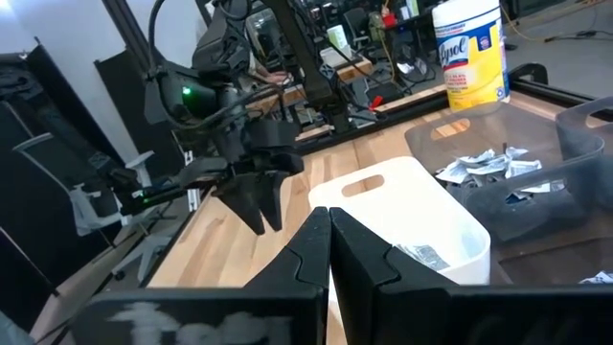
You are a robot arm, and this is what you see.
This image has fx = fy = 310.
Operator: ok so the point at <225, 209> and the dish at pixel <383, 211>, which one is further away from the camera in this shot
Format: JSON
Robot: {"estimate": "point at <225, 209>"}
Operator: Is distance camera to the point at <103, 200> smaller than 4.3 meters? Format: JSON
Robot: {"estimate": true}
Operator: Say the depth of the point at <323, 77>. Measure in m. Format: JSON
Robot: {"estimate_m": 0.659}
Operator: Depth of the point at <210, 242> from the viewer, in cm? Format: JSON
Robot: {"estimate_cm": 53.9}
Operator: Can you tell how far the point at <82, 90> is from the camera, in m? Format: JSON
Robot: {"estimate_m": 3.192}
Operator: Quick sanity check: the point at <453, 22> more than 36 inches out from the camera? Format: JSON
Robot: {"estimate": false}
